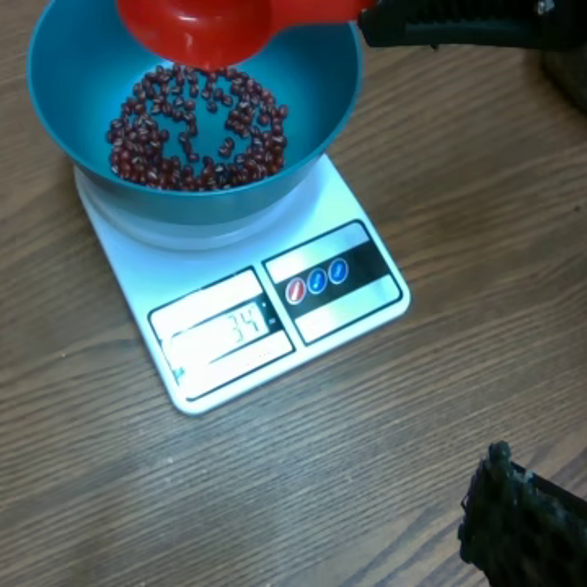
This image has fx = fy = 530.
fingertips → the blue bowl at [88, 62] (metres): 0.28
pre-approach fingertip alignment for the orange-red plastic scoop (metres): left: 0.01 / up: 0.07
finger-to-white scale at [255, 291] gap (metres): 0.21
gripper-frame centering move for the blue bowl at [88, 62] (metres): left: 0.08 / up: 0.06
